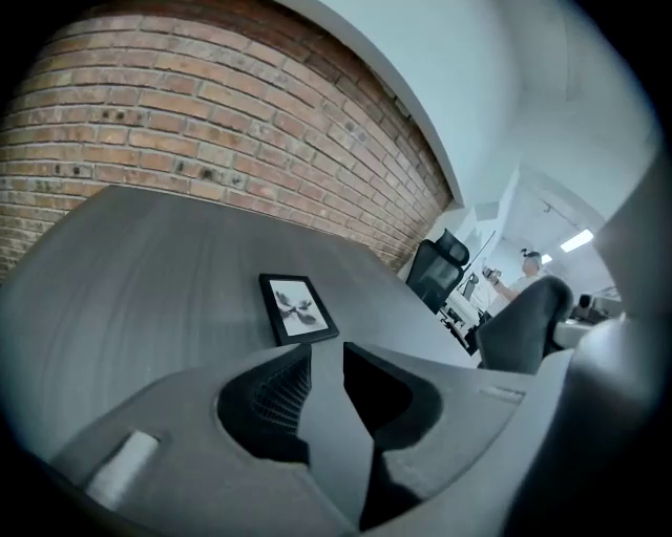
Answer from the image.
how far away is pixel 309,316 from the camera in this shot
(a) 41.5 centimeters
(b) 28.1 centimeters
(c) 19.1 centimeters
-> (b) 28.1 centimeters
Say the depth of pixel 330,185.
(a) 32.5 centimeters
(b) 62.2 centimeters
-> (b) 62.2 centimeters
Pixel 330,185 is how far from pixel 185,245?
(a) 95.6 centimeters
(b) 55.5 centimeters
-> (b) 55.5 centimeters
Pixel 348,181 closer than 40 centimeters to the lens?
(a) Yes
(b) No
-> (b) No
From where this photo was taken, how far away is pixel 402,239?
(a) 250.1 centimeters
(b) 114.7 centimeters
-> (b) 114.7 centimeters
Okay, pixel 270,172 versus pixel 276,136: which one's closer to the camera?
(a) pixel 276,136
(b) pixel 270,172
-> (a) pixel 276,136
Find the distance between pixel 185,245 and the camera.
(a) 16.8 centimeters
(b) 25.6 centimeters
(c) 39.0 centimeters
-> (b) 25.6 centimeters
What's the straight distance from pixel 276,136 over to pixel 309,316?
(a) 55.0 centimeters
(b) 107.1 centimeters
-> (a) 55.0 centimeters
